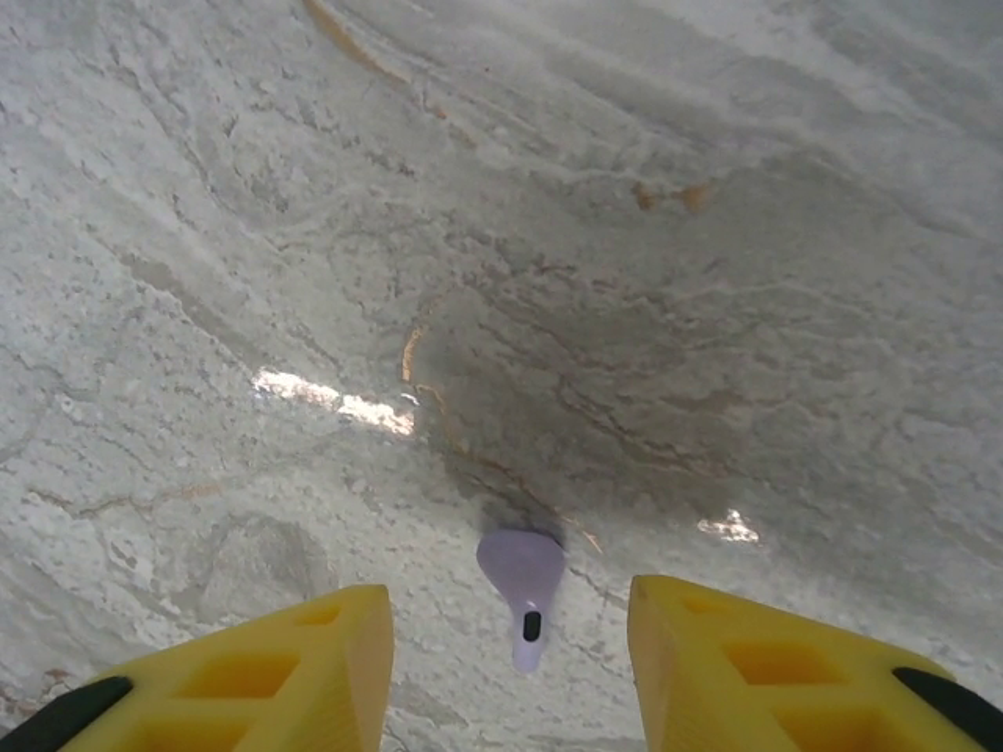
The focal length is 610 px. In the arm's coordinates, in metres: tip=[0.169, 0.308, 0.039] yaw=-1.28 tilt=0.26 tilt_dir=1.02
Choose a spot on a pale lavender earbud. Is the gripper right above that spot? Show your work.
Pale lavender earbud: at (521, 563)
Spot straight below the gripper: (528, 543)
Gap right in the picture ≈ -0.001 m
Gap up in the picture ≈ -0.004 m
Picture right, in the arm's axes = (cos(yaw), sin(yaw)) = (cos(-1.28), sin(-1.28)) = (0.287, -0.958)
Picture up, in the arm's axes = (-sin(yaw), cos(yaw)) = (0.958, 0.287)
Move = gap right * picture right + gap up * picture up = -0.001 * (0.287, -0.958) + (-0.004) * (0.958, 0.287) = (-0.004, 0.000) m
New position = tip + move = (0.169, 0.308) + (-0.004, 0.000) = (0.165, 0.308) m
Length of the move = sqrt((-0.004)^2 + 0.000^2) = 0.004 m
Lined up (within 0.02 m)? 0.004 < 0.02, so yes
